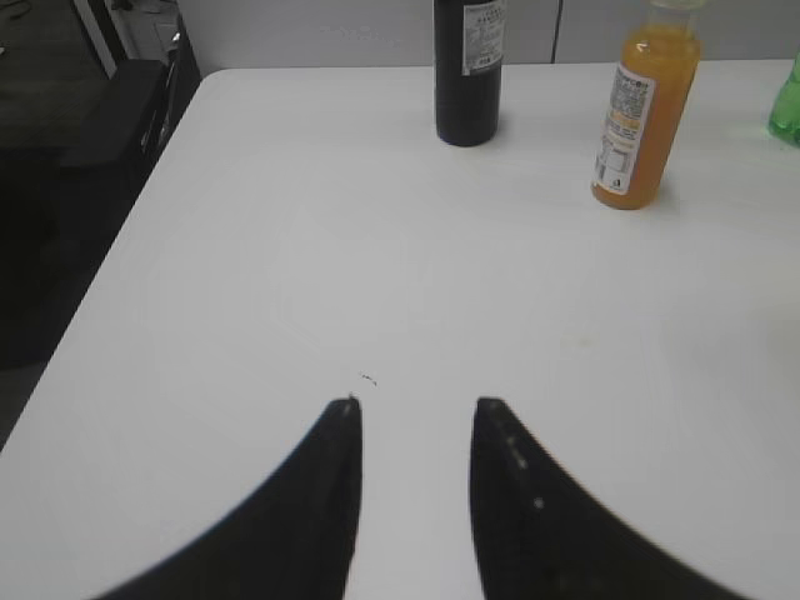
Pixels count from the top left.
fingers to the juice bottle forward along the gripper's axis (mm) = 352
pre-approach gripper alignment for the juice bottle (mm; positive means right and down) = 167, -26
